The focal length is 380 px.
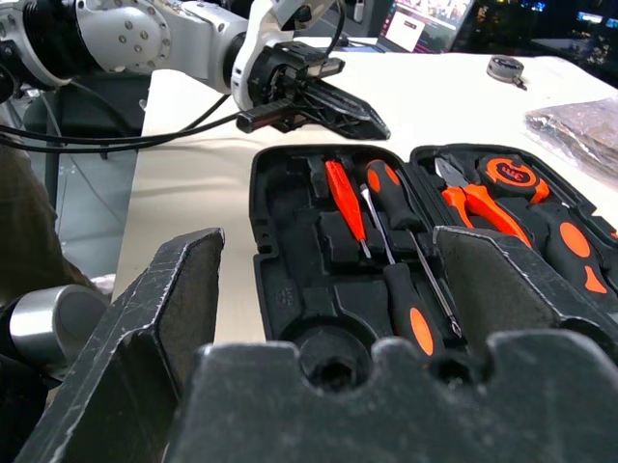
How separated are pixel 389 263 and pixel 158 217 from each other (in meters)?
0.191

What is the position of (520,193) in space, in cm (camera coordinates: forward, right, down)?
(34.0, 19.7, -3.3)

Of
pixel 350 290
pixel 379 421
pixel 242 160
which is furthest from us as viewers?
pixel 242 160

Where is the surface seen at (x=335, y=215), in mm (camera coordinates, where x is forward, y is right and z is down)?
(305, 26, -11)

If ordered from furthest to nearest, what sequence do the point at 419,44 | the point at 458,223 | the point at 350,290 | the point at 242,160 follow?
the point at 419,44, the point at 242,160, the point at 458,223, the point at 350,290

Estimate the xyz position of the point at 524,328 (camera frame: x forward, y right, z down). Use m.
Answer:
(0.066, 0.039, 0.017)

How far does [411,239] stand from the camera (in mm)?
289

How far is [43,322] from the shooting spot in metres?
0.344

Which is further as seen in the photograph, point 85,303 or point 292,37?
point 85,303

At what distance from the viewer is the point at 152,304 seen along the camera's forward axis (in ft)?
0.202

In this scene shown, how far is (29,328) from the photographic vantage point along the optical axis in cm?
34.0

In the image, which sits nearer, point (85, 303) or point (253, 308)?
point (253, 308)

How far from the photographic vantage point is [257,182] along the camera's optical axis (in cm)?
33.6

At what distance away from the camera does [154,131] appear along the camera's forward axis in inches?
16.37

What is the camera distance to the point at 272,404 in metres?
0.045

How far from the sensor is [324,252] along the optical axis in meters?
0.281

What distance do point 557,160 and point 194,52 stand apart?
419 millimetres

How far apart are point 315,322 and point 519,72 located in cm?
62.9

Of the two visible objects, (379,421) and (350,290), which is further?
(350,290)

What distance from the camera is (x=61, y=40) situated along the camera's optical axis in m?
0.270

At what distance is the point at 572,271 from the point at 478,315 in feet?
0.837

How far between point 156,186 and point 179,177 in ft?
0.077
